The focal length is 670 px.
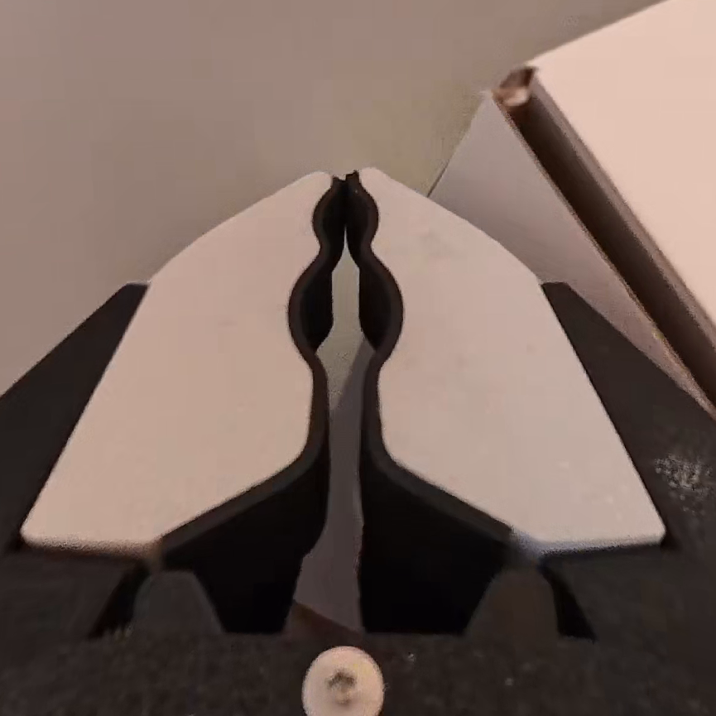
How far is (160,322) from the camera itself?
0.09 meters

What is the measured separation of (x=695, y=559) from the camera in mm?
67

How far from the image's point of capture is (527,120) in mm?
106

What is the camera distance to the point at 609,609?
0.06 meters
